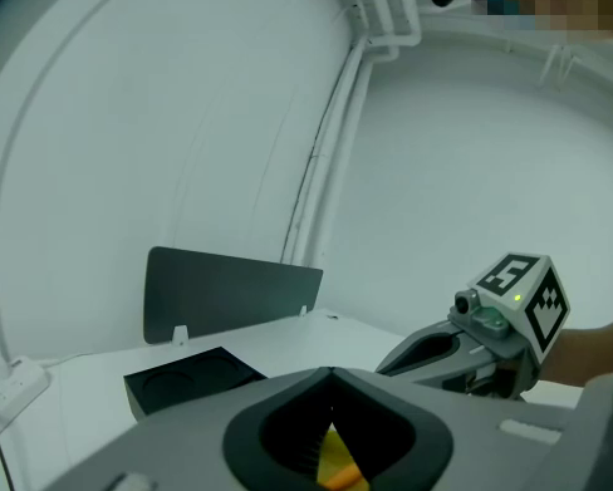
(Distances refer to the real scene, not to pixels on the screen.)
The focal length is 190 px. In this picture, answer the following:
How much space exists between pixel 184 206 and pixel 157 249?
0.624 feet

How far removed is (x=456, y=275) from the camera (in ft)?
2.63

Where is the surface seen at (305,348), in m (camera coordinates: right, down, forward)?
(-0.008, 0.345, 0.580)

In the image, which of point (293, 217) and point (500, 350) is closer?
point (500, 350)

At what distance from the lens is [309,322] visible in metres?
0.85

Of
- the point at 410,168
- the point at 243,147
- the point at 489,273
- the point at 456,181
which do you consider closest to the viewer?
the point at 489,273

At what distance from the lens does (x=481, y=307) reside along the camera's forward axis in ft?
0.42

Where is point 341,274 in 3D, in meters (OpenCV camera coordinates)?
(0.209, 0.174, 1.125)

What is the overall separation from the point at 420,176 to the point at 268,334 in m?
1.14

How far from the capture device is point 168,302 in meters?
0.40

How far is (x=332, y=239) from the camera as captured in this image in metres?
1.19

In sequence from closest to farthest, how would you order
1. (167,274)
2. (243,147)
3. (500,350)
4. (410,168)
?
(500,350)
(167,274)
(243,147)
(410,168)

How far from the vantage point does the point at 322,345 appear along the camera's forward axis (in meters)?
0.62

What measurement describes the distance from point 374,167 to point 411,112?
0.50 meters

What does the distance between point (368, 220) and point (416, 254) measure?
0.34 metres

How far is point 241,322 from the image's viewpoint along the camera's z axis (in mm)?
610

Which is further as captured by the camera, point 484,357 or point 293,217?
point 293,217

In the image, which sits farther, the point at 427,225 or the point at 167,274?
the point at 427,225

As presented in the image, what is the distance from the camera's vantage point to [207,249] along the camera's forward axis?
1.966 feet

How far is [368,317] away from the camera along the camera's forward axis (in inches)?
39.30

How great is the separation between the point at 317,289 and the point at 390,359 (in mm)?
864

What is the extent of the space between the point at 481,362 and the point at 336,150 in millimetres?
1253

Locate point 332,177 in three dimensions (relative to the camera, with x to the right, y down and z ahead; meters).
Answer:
(0.146, -0.404, 1.103)
